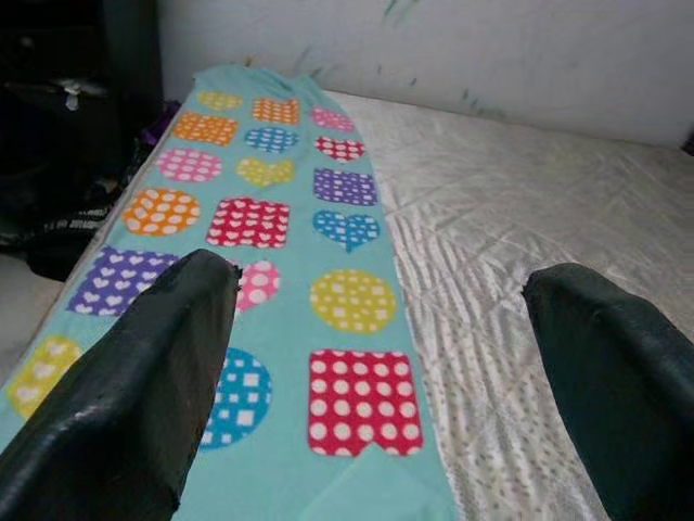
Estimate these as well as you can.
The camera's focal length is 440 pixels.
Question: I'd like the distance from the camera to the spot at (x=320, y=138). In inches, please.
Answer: 41.8 in

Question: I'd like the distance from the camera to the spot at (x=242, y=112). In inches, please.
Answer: 42.5 in

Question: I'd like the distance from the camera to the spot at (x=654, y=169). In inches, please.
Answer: 53.1 in

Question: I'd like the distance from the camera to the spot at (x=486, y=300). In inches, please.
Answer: 28.1 in

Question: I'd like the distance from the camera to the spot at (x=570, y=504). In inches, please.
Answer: 18.7 in

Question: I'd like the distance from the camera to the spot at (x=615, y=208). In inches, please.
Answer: 42.6 in

